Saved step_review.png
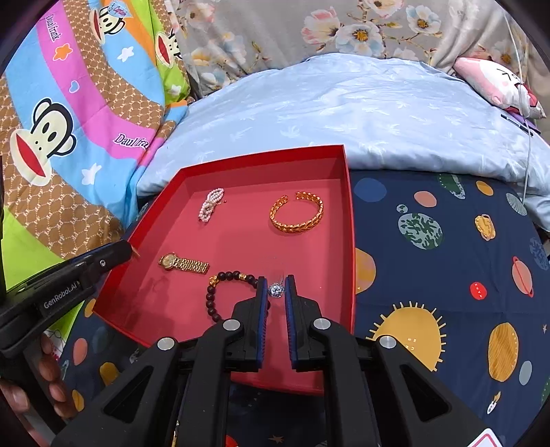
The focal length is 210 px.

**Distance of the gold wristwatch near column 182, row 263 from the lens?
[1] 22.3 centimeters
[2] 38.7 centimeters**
[1] 22.3 centimeters

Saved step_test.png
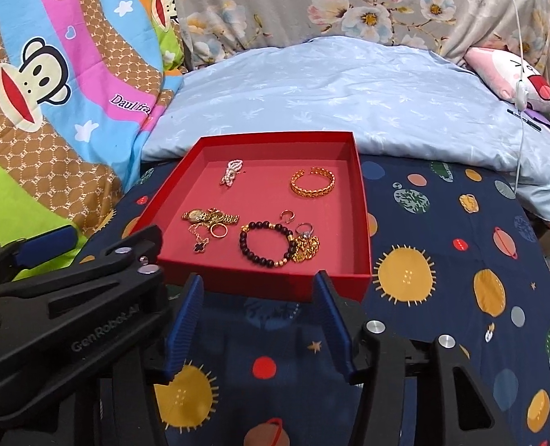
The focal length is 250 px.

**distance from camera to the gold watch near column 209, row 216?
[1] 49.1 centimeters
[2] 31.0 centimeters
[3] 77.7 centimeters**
[2] 31.0 centimeters

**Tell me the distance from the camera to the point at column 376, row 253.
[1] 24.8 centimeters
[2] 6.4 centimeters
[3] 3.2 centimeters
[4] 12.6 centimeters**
[1] 24.8 centimeters

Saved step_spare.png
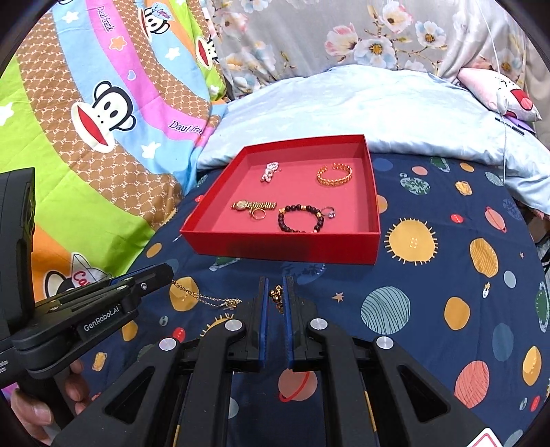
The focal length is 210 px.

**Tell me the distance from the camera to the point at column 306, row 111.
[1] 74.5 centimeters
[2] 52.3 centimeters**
[2] 52.3 centimeters

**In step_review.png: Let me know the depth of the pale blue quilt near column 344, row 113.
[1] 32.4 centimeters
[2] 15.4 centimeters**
[1] 32.4 centimeters

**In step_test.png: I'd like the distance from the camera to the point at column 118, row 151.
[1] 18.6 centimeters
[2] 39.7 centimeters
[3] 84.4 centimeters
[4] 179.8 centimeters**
[2] 39.7 centimeters

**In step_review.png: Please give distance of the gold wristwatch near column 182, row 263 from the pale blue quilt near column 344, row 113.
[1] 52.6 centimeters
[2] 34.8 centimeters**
[2] 34.8 centimeters

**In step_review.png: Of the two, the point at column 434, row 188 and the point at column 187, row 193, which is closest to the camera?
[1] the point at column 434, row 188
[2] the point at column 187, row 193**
[1] the point at column 434, row 188

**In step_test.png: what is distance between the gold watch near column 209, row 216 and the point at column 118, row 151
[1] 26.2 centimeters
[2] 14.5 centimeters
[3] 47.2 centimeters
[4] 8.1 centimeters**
[1] 26.2 centimeters

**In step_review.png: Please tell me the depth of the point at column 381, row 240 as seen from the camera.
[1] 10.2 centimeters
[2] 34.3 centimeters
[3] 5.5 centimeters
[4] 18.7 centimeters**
[4] 18.7 centimeters

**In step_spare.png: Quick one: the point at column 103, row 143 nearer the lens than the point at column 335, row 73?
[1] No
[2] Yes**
[2] Yes

